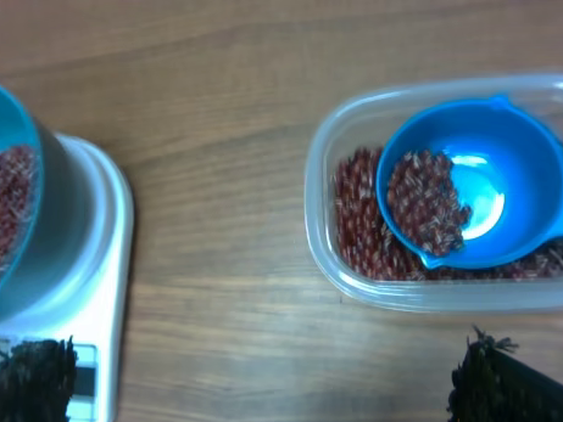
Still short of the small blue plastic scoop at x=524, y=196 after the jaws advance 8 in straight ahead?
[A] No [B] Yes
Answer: A
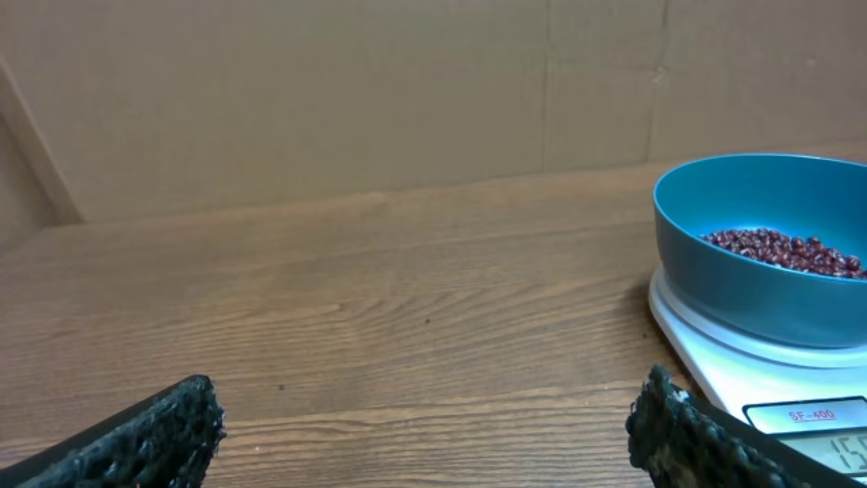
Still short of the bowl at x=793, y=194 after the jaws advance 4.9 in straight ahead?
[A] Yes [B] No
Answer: A
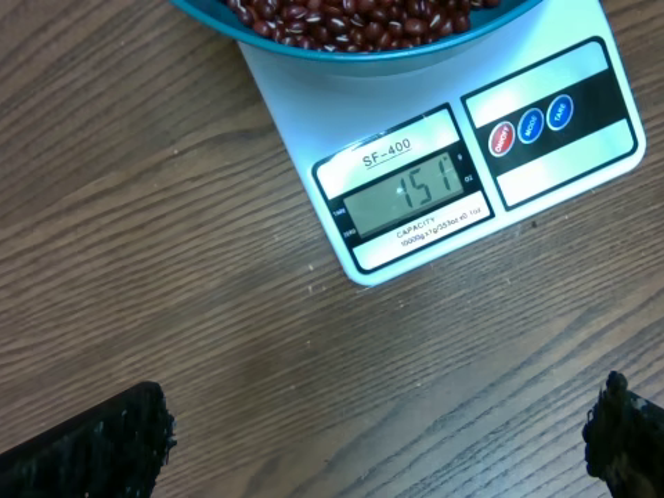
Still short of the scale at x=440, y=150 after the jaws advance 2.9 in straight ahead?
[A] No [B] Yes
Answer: B
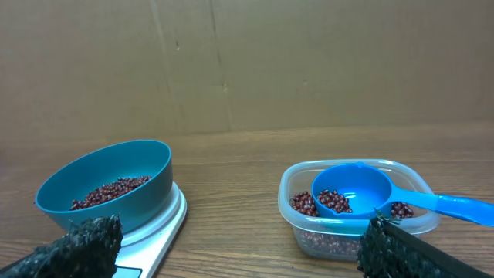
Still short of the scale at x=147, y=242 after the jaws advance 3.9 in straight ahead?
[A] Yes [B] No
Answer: A
